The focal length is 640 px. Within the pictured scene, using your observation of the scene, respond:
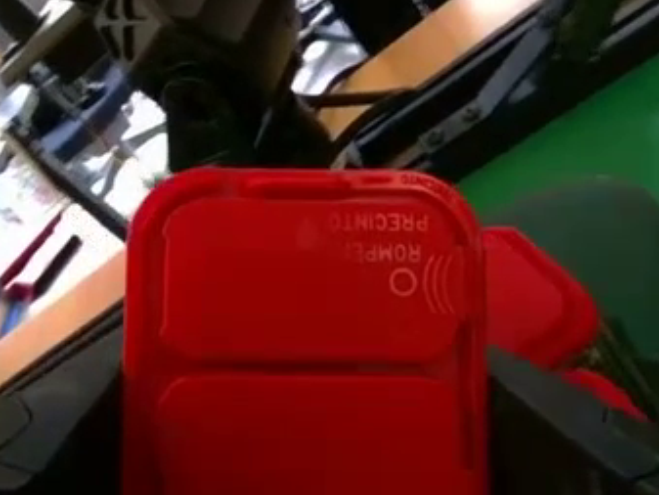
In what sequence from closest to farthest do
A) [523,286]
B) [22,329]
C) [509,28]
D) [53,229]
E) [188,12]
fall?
[523,286]
[188,12]
[509,28]
[22,329]
[53,229]

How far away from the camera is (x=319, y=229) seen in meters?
0.079

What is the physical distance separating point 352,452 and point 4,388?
0.480m

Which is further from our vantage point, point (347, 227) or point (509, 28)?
point (509, 28)

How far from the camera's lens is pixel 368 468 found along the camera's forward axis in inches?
2.94

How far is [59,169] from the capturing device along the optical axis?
1903mm

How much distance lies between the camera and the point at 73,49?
2.213ft

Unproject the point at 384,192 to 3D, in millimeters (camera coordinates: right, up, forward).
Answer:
(6, 7, 81)

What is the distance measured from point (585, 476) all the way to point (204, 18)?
0.785 feet

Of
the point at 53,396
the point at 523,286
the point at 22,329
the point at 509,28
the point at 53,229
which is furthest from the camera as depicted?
the point at 53,229

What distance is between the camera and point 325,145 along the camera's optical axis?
1.114ft

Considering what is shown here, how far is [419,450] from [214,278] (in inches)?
1.23

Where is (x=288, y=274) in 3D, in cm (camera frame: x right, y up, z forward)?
(-0.5, -0.3, 7.8)

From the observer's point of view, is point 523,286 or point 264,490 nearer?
point 264,490

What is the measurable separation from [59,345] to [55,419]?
1.405 ft

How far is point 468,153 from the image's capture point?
324 mm

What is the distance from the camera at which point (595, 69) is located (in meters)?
0.301

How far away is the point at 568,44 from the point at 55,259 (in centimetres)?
285.1

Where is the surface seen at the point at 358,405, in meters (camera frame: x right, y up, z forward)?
(0.003, -0.018, 0.075)

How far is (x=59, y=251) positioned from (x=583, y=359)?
2.955m

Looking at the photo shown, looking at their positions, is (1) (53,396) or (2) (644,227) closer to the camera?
(1) (53,396)

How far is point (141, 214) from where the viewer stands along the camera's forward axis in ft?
0.257

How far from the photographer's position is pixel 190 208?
0.255ft
